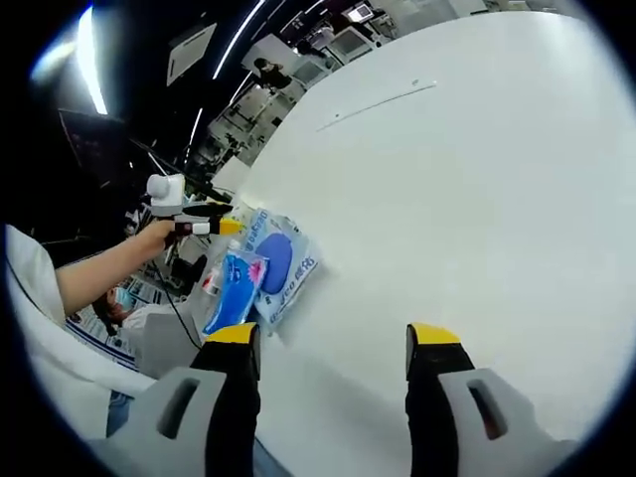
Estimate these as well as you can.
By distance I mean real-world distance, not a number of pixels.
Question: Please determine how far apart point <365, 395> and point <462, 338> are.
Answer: 84 mm

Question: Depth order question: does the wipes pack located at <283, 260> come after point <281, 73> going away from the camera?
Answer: nope

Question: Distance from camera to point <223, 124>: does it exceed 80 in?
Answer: yep

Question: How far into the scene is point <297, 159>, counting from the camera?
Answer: 451 mm

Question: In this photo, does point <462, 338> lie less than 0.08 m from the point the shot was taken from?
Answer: nope

